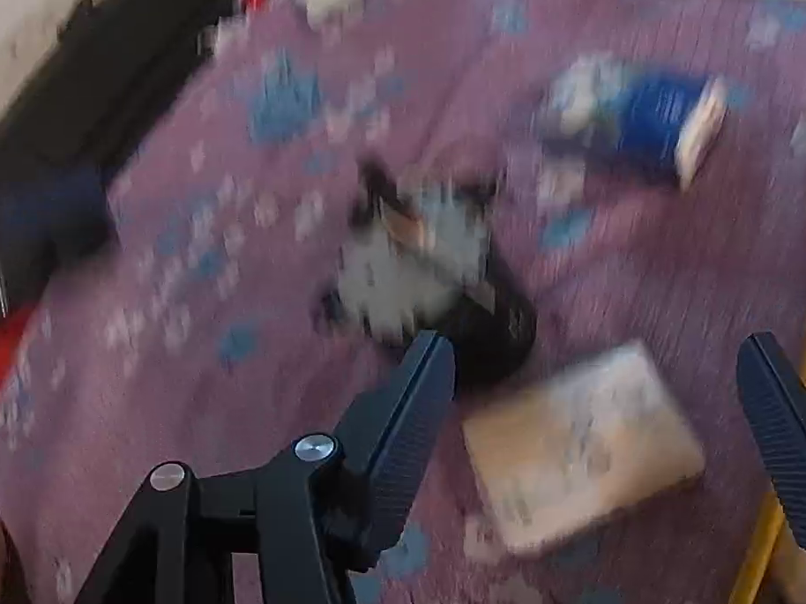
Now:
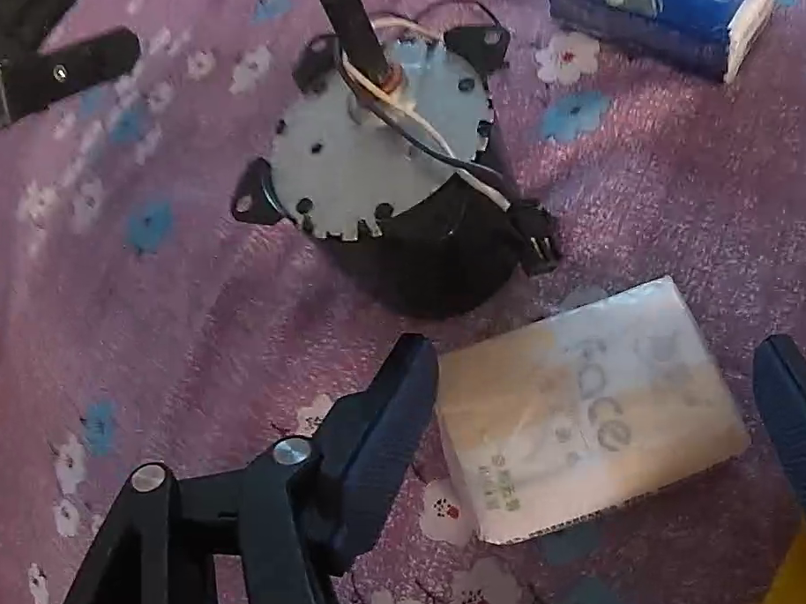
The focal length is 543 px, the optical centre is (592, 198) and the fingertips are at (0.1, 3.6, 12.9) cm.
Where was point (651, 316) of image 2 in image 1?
[624, 372]
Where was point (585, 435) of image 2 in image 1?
[577, 464]
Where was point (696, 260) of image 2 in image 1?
[665, 331]
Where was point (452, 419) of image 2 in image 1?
[481, 460]
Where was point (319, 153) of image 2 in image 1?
[371, 276]
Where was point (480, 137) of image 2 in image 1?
[483, 249]
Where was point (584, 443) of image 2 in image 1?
[577, 470]
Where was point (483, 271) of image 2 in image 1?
[499, 352]
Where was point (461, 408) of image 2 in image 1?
[487, 452]
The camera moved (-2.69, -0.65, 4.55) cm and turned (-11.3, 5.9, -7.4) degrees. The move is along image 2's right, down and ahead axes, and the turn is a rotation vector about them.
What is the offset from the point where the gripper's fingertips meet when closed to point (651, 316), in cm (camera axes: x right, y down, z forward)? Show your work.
In image 1: (624, 372)
Lens distortion: small
Corrected for the turn = (624, 372) rotated by (11.3, -5.9, 7.4) degrees = (553, 259)
Parallax in x = 553 - 651 = -98 px
Pixels from centre = 553 - 592 = -39 px
Depth = (focal length * move right - pixels from centre * move ahead) / parallax = (543 * (-2.69) - (-39) * 4.55) / (-98) = (-1460.67 - (-177.45)) / (-98) = -1283.22 / (-98) = 13.1 cm
Right of the camera = (x - centre x) * depth / focal length = (651 - 592) * 13.1 / 543 = 1.4 cm
Down from the camera = (y - centre y) * depth / focal length = (316 - 198) * 13.1 / 543 = 2.8 cm
Offset = (right, down, depth) - fingertips = (1.4, 2.8, 13.1) - (0.1, 3.6, 12.9) = (1.3, -0.8, 0.2) cm
Between the fingers? yes
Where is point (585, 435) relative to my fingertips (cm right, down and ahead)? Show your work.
In image 1: (577, 464)
Lens distortion: too large to triangulate
Estimated depth: about 11.3 cm
Right of the camera: about -0.2 cm
Down from the camera: about 5.3 cm
Offset = (right, down, depth) - fingertips = (-0.2, 5.3, 11.3) - (0.1, 3.6, 12.9) = (-0.3, 1.7, -1.6) cm
Between the fingers? maybe
